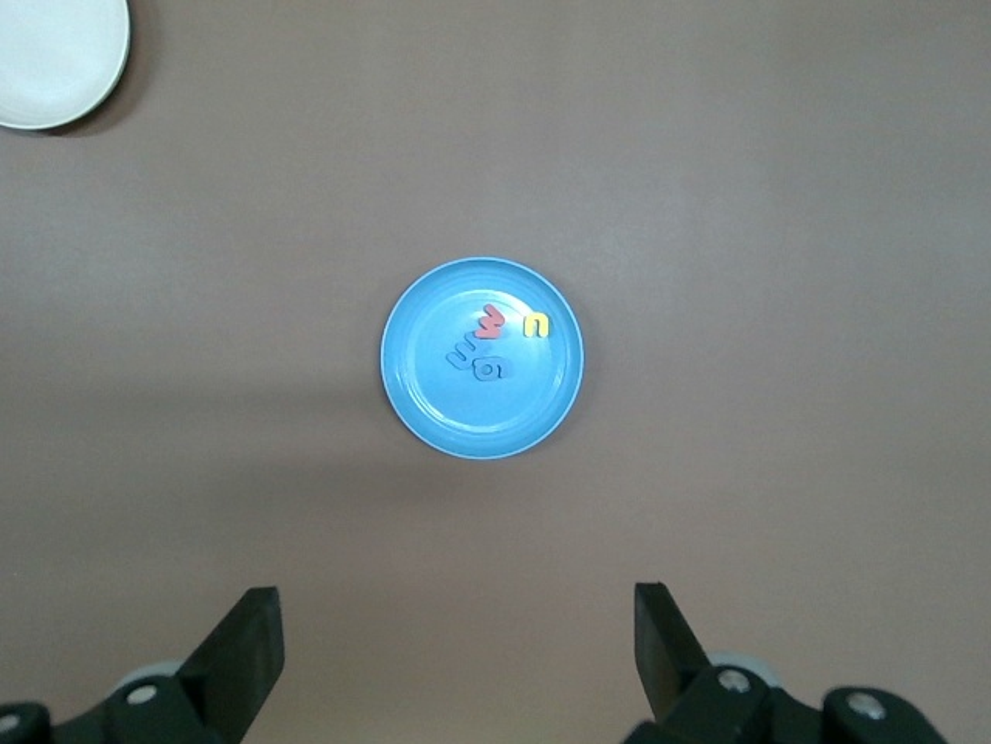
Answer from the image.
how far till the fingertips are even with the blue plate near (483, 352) Roughly 0.445 m
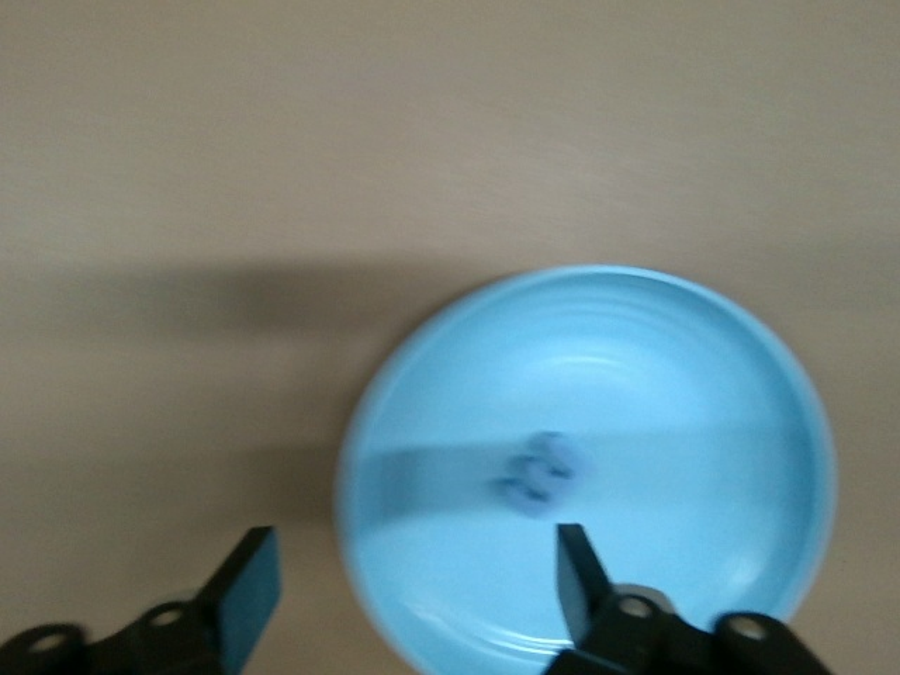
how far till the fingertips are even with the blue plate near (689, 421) Roughly 0.073 m
